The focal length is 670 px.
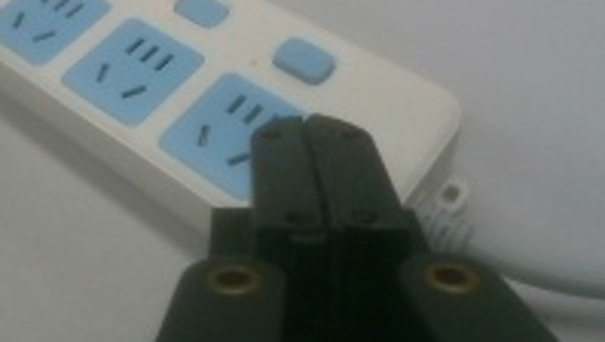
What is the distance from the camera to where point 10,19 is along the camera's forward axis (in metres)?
0.217

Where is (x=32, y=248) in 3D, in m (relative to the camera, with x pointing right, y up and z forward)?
(-0.085, -0.025, 0.205)

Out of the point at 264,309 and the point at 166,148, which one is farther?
the point at 166,148

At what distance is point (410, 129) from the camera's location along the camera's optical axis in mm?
192

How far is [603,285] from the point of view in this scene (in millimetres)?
182

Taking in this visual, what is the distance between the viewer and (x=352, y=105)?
0.645 ft

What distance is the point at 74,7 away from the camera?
0.219m

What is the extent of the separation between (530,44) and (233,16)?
111mm

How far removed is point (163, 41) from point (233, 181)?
5.9 cm

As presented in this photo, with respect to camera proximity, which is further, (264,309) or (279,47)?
(279,47)

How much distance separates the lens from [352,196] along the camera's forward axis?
0.295 ft

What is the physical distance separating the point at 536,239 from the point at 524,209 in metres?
0.010

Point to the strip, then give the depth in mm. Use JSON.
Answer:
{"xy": [197, 65], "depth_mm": 205}

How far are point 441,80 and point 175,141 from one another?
0.334ft

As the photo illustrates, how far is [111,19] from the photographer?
21.6 centimetres

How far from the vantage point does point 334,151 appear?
0.108 meters

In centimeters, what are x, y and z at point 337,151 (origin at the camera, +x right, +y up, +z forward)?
(0.5, 0.3, 10.8)

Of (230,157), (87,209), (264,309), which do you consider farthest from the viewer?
(87,209)
